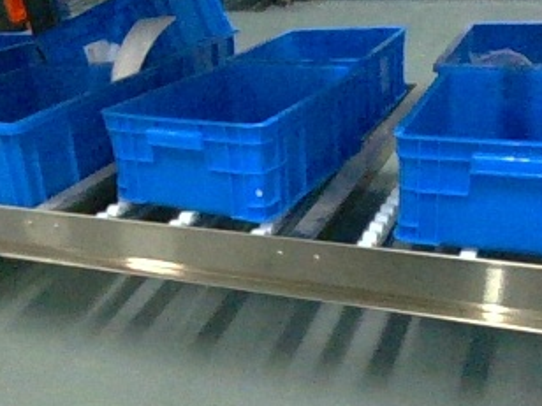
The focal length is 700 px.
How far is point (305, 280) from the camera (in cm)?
110.3
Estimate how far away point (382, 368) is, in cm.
139.4
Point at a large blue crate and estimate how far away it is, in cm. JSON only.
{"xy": [236, 141], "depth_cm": 112.6}
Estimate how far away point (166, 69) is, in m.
1.616
